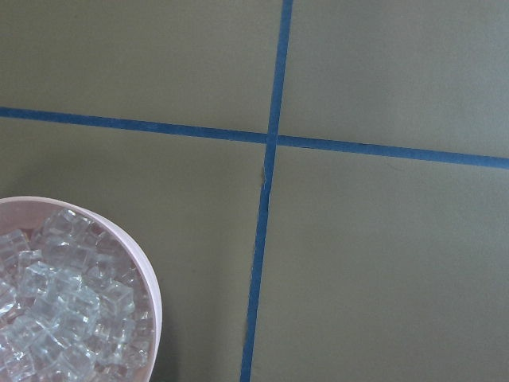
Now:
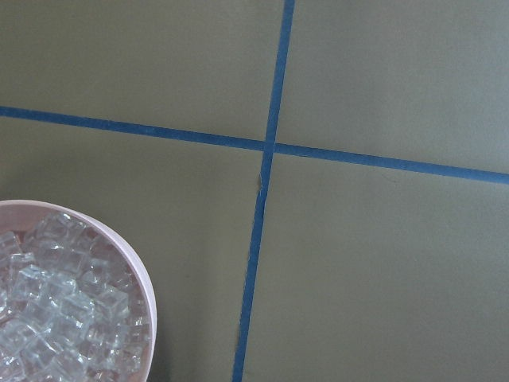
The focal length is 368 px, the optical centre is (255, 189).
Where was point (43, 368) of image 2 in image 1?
[51, 363]
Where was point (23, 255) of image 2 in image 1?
[31, 252]
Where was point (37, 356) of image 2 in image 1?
[46, 351]
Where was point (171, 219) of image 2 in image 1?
[176, 214]
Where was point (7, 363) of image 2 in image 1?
[17, 358]
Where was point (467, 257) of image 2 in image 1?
[479, 246]
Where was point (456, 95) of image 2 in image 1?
[462, 80]
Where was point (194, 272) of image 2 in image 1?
[200, 267]
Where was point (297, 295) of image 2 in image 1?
[304, 288]
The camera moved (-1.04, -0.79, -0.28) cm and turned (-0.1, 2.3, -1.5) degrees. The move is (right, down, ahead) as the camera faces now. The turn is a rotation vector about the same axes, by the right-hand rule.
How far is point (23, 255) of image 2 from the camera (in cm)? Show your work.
In image 1: (31, 252)
Lens distortion: small
Corrected for the turn = (31, 252) rotated by (0.1, -2.3, 1.5) degrees = (9, 247)
Disparity in x = 9 - 23 = -14 px
Pixels from centre = 9 - 255 = -246 px
Depth = (focal length · move right - pixels from centre · move ahead) / disparity = (368 · (-1.04) - (-246) · (-0.28)) / (-14) = (-382.72 - 68.88) / (-14) = -451.6 / (-14) = 32.3 cm
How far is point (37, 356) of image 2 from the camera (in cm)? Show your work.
In image 1: (46, 351)
Lens distortion: small
Corrected for the turn = (46, 351) rotated by (0.1, -2.3, 1.5) degrees = (22, 348)
Disparity in x = 22 - 37 = -15 px
Pixels from centre = 22 - 255 = -233 px
Depth = (focal length · move right - pixels from centre · move ahead) / disparity = (368 · (-1.04) - (-233) · (-0.28)) / (-15) = (-382.72 - 65.24) / (-15) = -447.96 / (-15) = 29.9 cm
